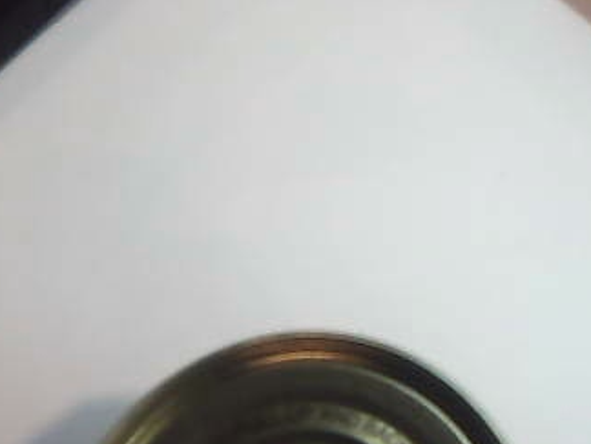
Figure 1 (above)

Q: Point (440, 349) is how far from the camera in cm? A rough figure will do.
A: 18
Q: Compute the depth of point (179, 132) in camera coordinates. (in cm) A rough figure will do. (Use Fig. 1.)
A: 21
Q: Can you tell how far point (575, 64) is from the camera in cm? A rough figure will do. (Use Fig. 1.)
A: 22
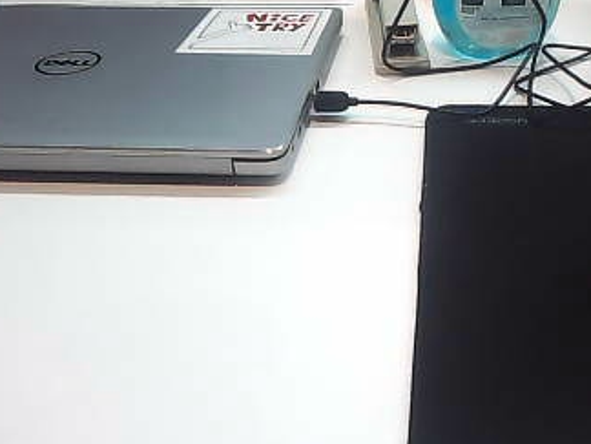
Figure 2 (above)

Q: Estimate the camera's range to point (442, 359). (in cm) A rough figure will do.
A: 31
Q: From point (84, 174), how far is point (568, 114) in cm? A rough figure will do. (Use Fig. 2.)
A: 28
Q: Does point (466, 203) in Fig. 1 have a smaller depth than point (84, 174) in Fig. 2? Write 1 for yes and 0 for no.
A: 1
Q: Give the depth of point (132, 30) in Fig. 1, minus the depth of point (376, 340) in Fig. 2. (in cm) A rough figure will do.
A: -10
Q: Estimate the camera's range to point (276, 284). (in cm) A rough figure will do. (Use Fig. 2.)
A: 37
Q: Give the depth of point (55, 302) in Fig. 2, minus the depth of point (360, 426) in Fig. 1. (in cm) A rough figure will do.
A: 28
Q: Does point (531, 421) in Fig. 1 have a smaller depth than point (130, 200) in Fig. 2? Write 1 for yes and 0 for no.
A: 1
